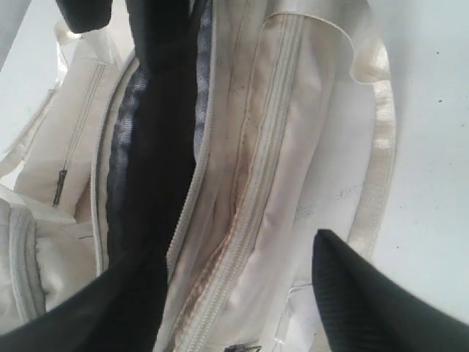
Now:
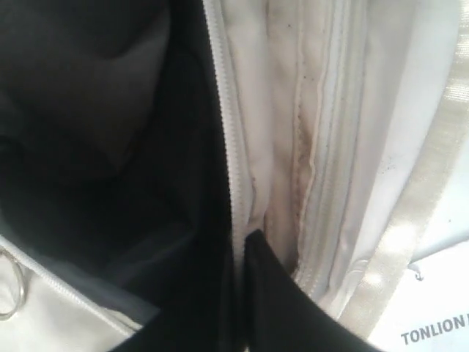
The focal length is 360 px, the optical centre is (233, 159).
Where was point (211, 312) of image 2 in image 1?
on the gripper
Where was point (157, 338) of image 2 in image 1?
on the gripper
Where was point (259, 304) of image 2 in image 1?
on the gripper
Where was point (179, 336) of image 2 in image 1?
on the gripper
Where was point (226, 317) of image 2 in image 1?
on the gripper
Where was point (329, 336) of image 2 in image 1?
on the gripper
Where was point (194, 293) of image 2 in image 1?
on the gripper
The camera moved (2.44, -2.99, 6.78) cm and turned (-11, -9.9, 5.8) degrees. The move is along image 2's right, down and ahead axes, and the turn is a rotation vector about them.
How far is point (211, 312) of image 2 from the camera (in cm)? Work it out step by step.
Match in image 1: it moves with the camera, so can't triangulate
Estimated depth ≈ 7.2 cm
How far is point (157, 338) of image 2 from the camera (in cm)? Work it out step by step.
Match in image 1: it moves with the camera, so can't triangulate
Estimated depth ≈ 6.2 cm
